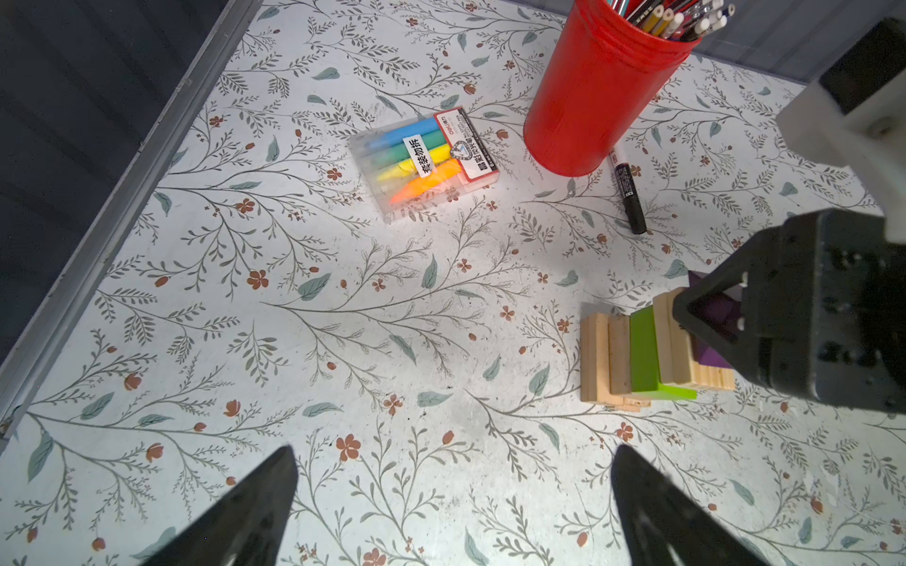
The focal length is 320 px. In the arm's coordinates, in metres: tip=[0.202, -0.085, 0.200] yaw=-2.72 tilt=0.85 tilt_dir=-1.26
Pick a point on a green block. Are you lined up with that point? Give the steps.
Green block: at (643, 348)
Spot straight below the gripper: (422, 434)
Error right in the picture ≈ 0.163 m
Error up in the picture ≈ 0.057 m
Picture right, in the arm's axes = (cos(yaw), sin(yaw)) = (cos(-2.72), sin(-2.72)) = (-0.912, -0.409)
Picture up, in the arm's axes = (-sin(yaw), cos(yaw)) = (0.409, -0.912)
Move = error right × picture right + error up × picture up = 0.163 × (-0.912, -0.409) + 0.057 × (0.409, -0.912) = (-0.125, -0.119) m
Goal = tip + move = (0.202, -0.085) + (-0.125, -0.119) = (0.077, -0.204) m
Distance to move = √((-0.125)² + (-0.119)²) = 0.173 m
Lined up (within 0.02 m)? 0.173 ≥ 0.02, so no
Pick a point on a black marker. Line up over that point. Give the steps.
Black marker: at (628, 191)
Spot straight below the gripper: (422, 434)
Error right in the picture ≈ 0.231 m
Error up in the picture ≈ 0.239 m
Picture right, in the arm's axes = (cos(yaw), sin(yaw)) = (cos(-2.72), sin(-2.72)) = (-0.912, -0.409)
Picture up, in the arm's axes = (-sin(yaw), cos(yaw)) = (0.409, -0.912)
Move = error right × picture right + error up × picture up = 0.231 × (-0.912, -0.409) + 0.239 × (0.409, -0.912) = (-0.113, -0.312) m
Goal = tip + move = (0.202, -0.085) + (-0.113, -0.312) = (0.089, -0.397) m
Distance to move = √((-0.113)² + (-0.312)²) = 0.332 m
Lined up to begin with (within 0.02 m)? 0.332 ≥ 0.02, so no
